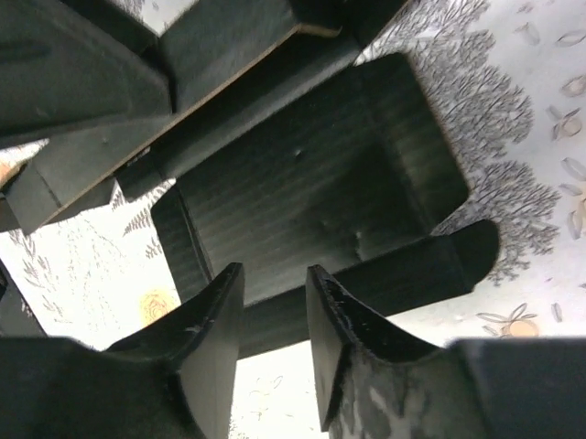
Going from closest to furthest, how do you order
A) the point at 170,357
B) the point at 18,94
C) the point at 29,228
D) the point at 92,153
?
the point at 170,357, the point at 18,94, the point at 92,153, the point at 29,228

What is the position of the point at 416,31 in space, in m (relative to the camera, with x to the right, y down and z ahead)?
(0.048, -0.074, 0.157)

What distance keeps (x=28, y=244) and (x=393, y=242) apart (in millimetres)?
276

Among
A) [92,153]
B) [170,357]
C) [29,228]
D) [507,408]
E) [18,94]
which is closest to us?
[507,408]

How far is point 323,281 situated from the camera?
121 millimetres

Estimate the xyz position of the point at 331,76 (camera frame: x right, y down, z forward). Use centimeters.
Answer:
(1.7, -6.2, 17.2)

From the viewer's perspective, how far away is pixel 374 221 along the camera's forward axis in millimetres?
165

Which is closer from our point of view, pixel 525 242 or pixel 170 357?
pixel 170 357

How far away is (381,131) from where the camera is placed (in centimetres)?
16.1

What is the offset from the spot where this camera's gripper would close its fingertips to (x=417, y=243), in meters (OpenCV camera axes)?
(0.056, -0.010, 0.008)

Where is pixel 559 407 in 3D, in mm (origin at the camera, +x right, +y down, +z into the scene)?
(20, 14, 31)

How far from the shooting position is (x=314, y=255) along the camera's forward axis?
0.18 meters

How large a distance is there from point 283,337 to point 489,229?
0.332 ft

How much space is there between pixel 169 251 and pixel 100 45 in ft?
0.43

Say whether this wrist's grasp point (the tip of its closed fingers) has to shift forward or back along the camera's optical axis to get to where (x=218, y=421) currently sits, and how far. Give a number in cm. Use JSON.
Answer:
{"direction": "back", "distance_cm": 5.5}

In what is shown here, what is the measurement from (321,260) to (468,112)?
0.273 feet

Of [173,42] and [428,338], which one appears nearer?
[173,42]

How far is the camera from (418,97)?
0.15m

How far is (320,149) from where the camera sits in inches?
6.78

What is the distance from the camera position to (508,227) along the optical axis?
0.15 metres

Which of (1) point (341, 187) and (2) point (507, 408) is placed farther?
(1) point (341, 187)

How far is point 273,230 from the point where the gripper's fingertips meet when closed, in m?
0.04

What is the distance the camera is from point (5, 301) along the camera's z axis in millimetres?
318

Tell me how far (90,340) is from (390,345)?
266mm

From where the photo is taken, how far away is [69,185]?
5.95 inches

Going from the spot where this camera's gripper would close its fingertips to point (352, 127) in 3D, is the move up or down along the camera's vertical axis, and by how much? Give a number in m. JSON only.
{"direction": "up", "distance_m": 0.058}
